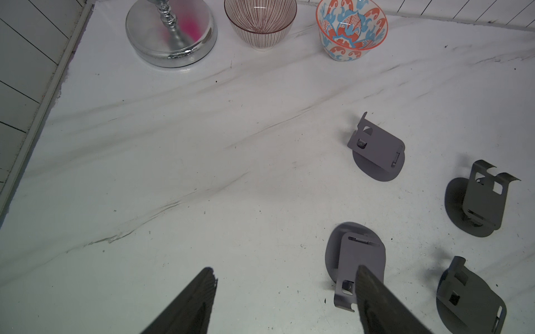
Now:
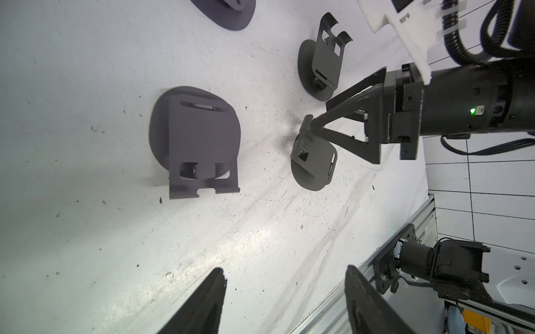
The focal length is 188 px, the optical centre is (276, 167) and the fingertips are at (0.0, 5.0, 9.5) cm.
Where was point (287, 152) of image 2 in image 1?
[432, 287]
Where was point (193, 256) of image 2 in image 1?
out of view
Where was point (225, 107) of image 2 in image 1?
[376, 242]
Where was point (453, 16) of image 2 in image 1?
out of view
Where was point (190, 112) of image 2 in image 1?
[353, 244]
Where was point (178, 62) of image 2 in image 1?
[347, 206]
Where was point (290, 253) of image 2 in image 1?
out of view
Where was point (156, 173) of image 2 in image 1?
[325, 280]
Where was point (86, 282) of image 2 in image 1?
out of view
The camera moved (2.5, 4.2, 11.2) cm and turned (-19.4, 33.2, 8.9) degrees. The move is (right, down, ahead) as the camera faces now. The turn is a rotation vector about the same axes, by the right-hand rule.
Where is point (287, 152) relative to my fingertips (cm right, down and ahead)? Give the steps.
Same point in image 1: (432, 287)
Lens distortion: small, but non-square pixels can throw off triangulation
Depth by eye ~ 24.9 cm
Right of the camera = (x - centre x) * depth / focal length = (287 - 276) * 24.9 / 188 = 1.5 cm
Down from the camera = (y - centre y) * depth / focal length = (152 - 167) * 24.9 / 188 = -2.0 cm
From the fingertips = (right, down, depth) - fingertips = (1.5, -2.0, 24.9) - (0.0, 5.0, 9.5) = (1.5, -7.0, 15.4) cm
Would the fingertips close on that exact spot? no
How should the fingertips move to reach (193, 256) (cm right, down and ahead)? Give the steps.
Same point in image 1: out of view, so can't triangulate
Depth by eye ~ 17.6 cm
Right of the camera ~ -7.8 cm
Down from the camera ~ 7.8 cm
From the fingertips = (right, down, depth) - fingertips = (-7.8, 7.8, 17.6) - (0.0, 5.0, 9.5) = (-7.8, 2.8, 8.1) cm
Would the fingertips close on that exact spot? no
